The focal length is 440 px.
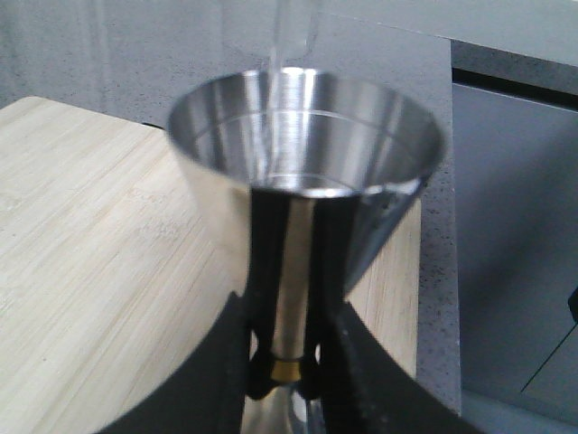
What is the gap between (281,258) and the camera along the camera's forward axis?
75mm

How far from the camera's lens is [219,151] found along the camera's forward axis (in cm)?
11.3

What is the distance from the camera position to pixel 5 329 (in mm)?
170

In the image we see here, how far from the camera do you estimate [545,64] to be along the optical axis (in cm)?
61.8

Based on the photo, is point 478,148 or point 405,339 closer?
point 405,339

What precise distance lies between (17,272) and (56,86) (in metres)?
0.23

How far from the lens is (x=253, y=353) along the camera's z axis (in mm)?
87

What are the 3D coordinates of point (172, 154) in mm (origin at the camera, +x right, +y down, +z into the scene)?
(-73, -28, 278)

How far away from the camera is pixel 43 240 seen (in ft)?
0.68

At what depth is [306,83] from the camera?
0.12 meters

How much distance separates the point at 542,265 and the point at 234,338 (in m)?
0.81

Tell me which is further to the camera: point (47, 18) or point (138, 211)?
point (47, 18)

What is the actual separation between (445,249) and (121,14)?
0.47 metres

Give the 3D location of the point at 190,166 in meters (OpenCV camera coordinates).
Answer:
(-0.019, -0.006, 0.085)

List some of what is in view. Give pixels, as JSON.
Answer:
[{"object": "gold band", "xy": [286, 369]}]

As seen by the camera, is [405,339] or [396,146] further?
[405,339]

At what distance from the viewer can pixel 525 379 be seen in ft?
3.02

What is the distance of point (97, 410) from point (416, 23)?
67.6cm
